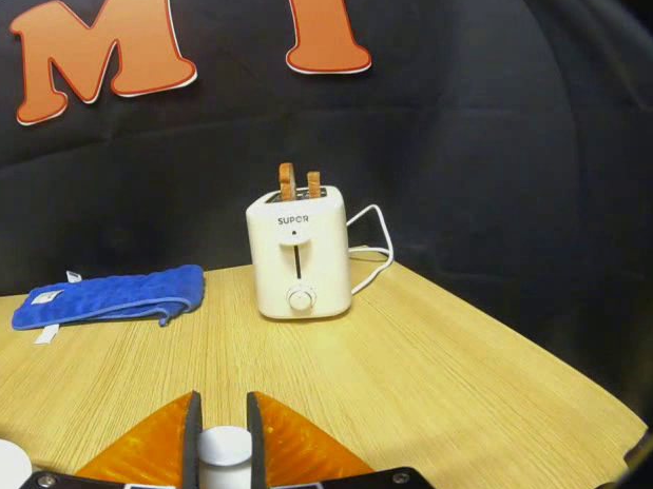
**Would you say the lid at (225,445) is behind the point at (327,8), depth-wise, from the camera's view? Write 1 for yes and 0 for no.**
0

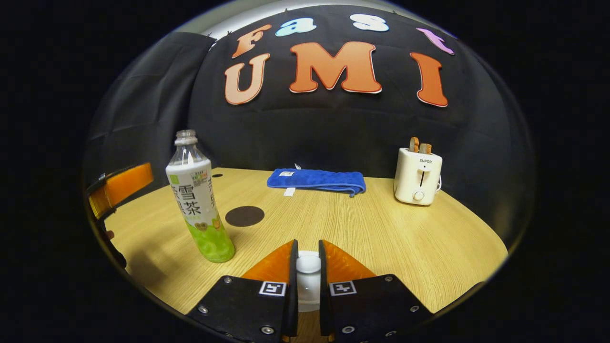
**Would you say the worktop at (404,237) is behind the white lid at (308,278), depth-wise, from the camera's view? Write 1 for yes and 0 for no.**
1

